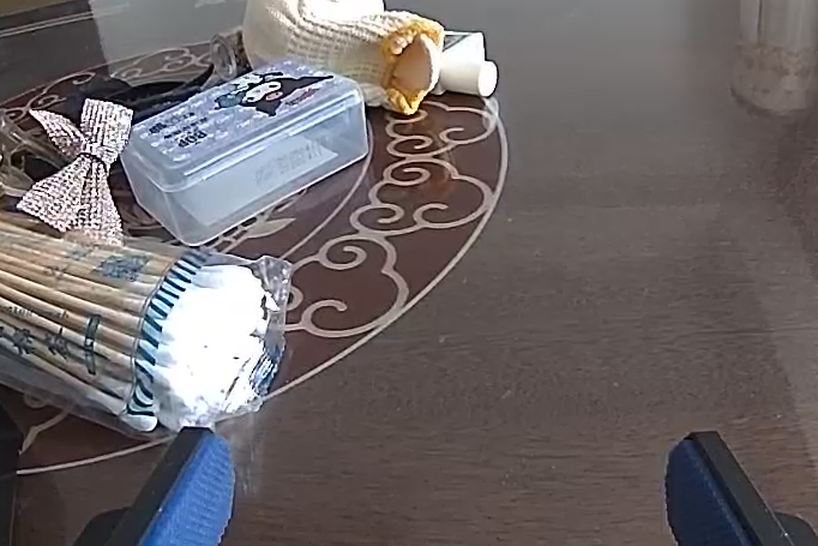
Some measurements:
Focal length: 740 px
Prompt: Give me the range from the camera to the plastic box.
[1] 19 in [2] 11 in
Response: 2

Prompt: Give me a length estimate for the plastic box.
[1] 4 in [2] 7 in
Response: 1

